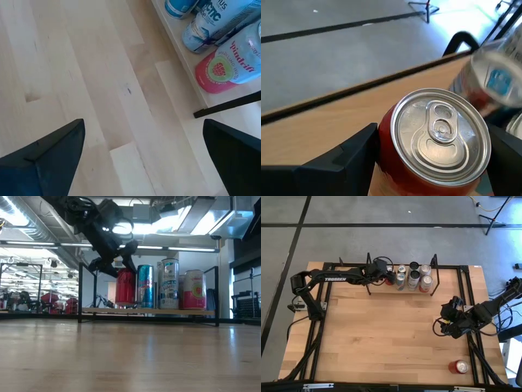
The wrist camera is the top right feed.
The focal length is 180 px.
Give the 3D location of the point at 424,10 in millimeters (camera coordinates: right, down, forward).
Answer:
(390, -1014, 2020)

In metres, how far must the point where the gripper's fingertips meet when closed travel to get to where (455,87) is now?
0.06

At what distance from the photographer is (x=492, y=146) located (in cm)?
7.7

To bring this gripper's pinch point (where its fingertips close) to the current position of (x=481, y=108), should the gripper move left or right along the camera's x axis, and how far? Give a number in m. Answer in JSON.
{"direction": "right", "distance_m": 0.045}

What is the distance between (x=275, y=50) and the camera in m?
1.32

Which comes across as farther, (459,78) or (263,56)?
(263,56)

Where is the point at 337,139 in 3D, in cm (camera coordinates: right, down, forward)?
(-6.4, 4.9, 21.6)

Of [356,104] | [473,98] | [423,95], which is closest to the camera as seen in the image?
[423,95]

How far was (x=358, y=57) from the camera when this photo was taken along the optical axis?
4.691 feet

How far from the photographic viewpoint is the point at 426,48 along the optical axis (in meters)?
1.66

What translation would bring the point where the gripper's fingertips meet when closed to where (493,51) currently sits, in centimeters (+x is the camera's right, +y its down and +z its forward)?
(6.5, -5.9, 3.0)

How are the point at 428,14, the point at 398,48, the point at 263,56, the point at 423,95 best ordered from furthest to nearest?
the point at 428,14 > the point at 398,48 > the point at 263,56 > the point at 423,95

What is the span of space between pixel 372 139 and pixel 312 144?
0.15 metres

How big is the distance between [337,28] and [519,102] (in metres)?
1.67

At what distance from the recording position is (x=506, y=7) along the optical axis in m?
2.47

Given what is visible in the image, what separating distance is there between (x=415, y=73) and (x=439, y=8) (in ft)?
7.11

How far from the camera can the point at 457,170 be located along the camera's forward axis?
7.5 centimetres

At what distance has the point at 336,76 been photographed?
1290mm

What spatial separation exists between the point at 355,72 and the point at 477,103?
1280 millimetres

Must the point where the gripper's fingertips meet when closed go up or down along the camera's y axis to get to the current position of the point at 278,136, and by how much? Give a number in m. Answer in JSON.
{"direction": "down", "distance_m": 0.023}

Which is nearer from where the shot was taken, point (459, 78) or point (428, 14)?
point (459, 78)

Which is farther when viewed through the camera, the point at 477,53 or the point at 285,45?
the point at 285,45

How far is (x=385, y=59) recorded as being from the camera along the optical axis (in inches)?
58.16

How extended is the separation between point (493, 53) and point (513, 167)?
0.10 metres

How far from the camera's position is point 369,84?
10.72 inches

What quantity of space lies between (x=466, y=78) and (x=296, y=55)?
144.5 cm

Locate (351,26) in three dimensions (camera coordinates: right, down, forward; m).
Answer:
(-0.357, -0.646, 1.625)
